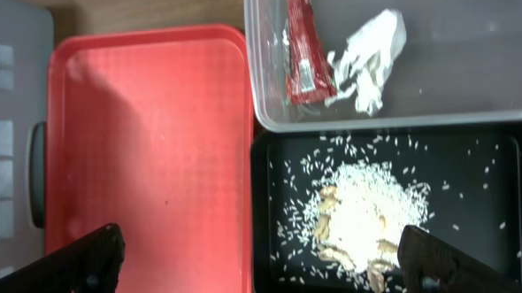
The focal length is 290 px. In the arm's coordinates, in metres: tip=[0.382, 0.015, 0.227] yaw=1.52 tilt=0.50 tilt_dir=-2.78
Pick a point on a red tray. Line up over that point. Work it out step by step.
Red tray: pixel (150, 114)
Going straight down, the gripper lands at: (305, 170)
Error right in the picture ≈ -0.199 m
Error up in the picture ≈ 0.065 m
Picture right, in the arm's axes = (cos(yaw), sin(yaw)) = (cos(1.52), sin(1.52)) = (0.051, 0.999)
Picture up, in the arm's axes = (-sin(yaw), cos(yaw)) = (-0.999, 0.051)
Move = error right × picture right + error up × picture up = -0.199 × (0.051, 0.999) + 0.065 × (-0.999, 0.051) = (-0.075, -0.195) m
Target = tip + move = (0.382, 0.015) + (-0.075, -0.195) = (0.307, -0.180) m
Length of the move = √((-0.075)² + (-0.195)²) = 0.209 m
Lined up before moving (within 0.02 m)? 0.209 ≥ 0.02, so no
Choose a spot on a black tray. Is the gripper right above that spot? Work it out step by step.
Black tray: pixel (490, 205)
Going straight down, the gripper lands at: (305, 170)
Error right in the picture ≈ 0.182 m
Error up in the picture ≈ -0.029 m
Picture right, in the arm's axes = (cos(yaw), sin(yaw)) = (cos(1.52), sin(1.52)) = (0.051, 0.999)
Picture up, in the arm's axes = (-sin(yaw), cos(yaw)) = (-0.999, 0.051)
Move = error right × picture right + error up × picture up = 0.182 × (0.051, 0.999) + (-0.029) × (-0.999, 0.051) = (0.038, 0.180) m
Target = tip + move = (0.382, 0.015) + (0.038, 0.180) = (0.420, 0.195) m
Length of the move = √(0.038² + 0.180²) = 0.184 m
Lined up (within 0.02 m)? 0.184 ≥ 0.02, so no
